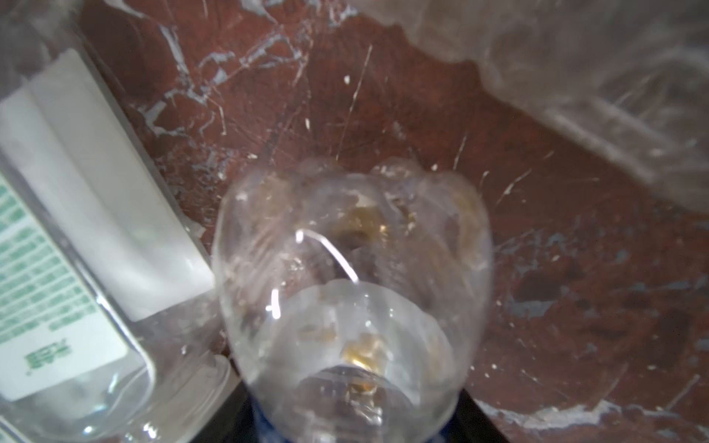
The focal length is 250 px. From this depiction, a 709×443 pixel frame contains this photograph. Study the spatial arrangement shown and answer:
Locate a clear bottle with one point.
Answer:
(353, 287)

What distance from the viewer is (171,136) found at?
92mm

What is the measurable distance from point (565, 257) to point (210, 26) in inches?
5.71

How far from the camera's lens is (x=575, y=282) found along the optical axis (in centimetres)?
9.5

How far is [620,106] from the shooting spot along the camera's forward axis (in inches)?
3.05

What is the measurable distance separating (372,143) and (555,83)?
0.058 m

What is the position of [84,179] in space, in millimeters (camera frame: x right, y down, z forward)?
(-104, -17, 100)

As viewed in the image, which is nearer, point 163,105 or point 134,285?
point 163,105

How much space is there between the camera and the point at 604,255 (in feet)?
0.300

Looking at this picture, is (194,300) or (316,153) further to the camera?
(194,300)

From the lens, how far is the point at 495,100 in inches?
3.14

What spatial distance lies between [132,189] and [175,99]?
0.128ft

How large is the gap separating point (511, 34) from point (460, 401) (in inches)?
3.95

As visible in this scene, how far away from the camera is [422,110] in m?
0.082

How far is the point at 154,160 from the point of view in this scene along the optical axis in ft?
0.312

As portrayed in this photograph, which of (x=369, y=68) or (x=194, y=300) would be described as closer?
(x=369, y=68)

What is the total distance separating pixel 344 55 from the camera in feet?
0.261

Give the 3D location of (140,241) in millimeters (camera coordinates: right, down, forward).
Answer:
(-87, 7, 106)
